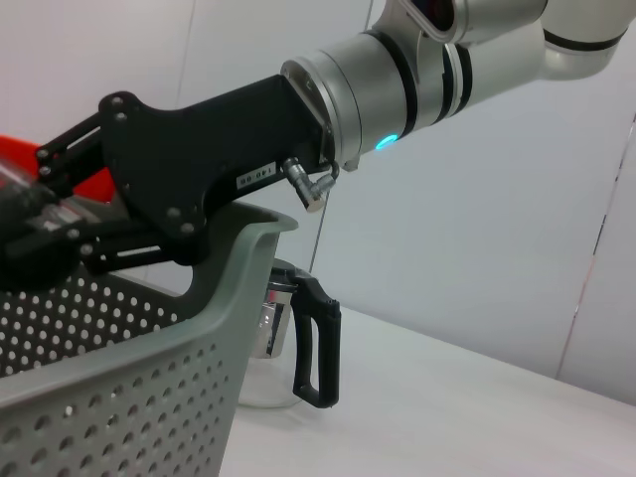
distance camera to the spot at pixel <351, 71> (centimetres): 29.1
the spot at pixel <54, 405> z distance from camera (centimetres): 16.9
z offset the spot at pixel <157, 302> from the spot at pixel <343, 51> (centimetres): 5.5
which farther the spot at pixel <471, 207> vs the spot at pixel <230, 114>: spot at pixel <471, 207>
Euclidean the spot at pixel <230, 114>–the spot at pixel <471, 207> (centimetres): 63.3
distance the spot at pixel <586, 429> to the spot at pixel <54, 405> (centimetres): 62.0
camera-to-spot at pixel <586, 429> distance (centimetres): 64.8
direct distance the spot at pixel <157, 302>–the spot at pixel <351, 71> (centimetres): 17.1
